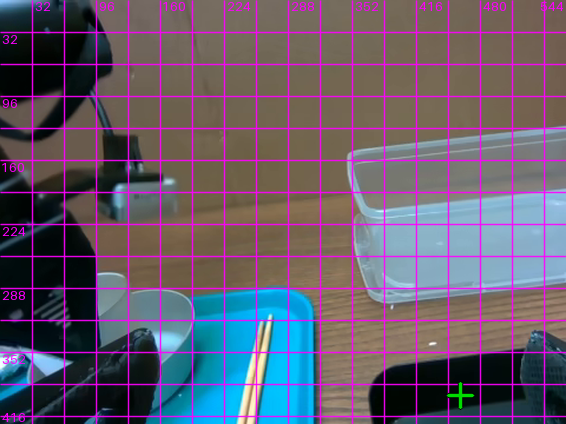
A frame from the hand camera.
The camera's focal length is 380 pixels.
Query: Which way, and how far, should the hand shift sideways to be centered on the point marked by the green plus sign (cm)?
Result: Right by 8.5 centimetres
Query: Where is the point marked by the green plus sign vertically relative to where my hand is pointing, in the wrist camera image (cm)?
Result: Down by 15.9 centimetres
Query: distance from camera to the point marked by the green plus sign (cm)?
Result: Approximately 26.8 centimetres
